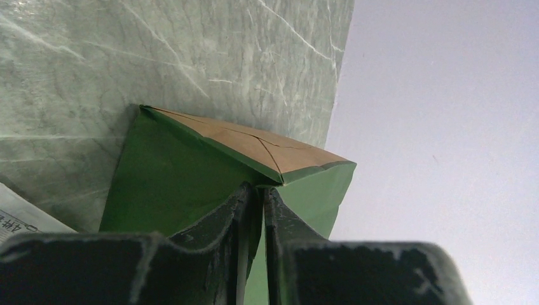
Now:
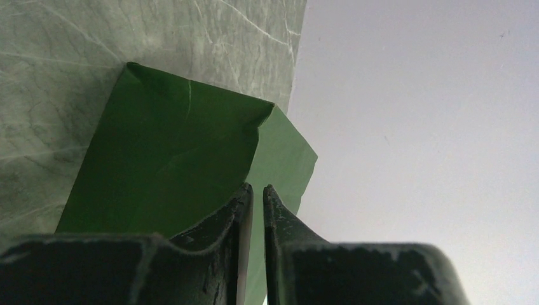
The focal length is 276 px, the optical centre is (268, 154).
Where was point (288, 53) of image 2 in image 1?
[331, 68]
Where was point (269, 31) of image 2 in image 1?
[315, 45]
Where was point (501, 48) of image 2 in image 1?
out of view
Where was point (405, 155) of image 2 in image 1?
[456, 176]
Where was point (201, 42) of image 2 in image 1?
[251, 49]
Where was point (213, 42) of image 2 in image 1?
[262, 50]
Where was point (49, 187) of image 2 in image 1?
[108, 171]
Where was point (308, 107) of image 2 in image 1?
[350, 124]
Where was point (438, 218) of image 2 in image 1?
[499, 250]
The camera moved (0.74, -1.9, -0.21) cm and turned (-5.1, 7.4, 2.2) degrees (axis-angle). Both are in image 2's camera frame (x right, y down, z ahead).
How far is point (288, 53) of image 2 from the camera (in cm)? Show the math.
Match in image 1: (331, 68)
Lens distortion: small
Without the rotation = (331, 68) rotated by (5.1, -7.4, -2.2) degrees = (292, 41)
Disparity in y = 41 - 53 = -12 px
Pixels from centre = 41 - 154 = -113 px
Depth = (focal length * move down - pixels from centre * move ahead) / disparity = (276 * (-1.9) - (-113) * (-0.21)) / (-12) = (-524.4 - 23.73) / (-12) = -548.13 / (-12) = 45.7 cm
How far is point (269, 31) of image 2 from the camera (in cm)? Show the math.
Match in image 1: (315, 45)
Lens distortion: small
Without the rotation = (315, 45) rotated by (5.1, -7.4, -2.2) degrees = (275, 16)
Disparity in y = 16 - 31 = -15 px
Pixels from centre = 16 - 154 = -138 px
Depth = (focal length * move down - pixels from centre * move ahead) / disparity = (276 * (-1.9) - (-138) * (-0.21)) / (-15) = (-524.4 - 28.98) / (-15) = -553.38 / (-15) = 36.9 cm
